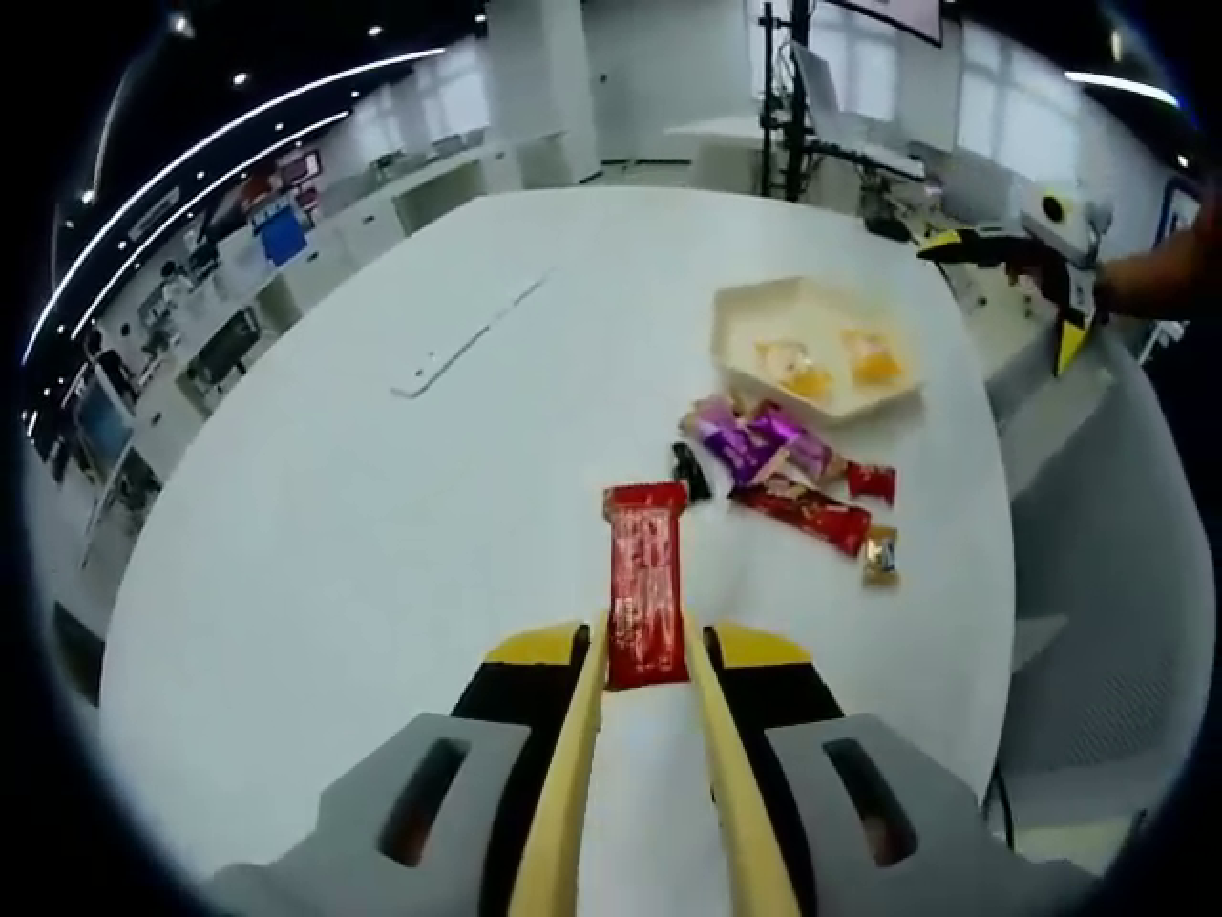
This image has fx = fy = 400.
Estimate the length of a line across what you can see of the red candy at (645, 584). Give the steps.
Real size ≈ 2.4 cm
Edges: (611, 586), (678, 584)
Apparent size = √((678 − 611)² + (586 − 584)²) = 67 px
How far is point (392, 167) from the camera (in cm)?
321.4
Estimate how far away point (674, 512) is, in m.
0.159
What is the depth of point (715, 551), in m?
0.251
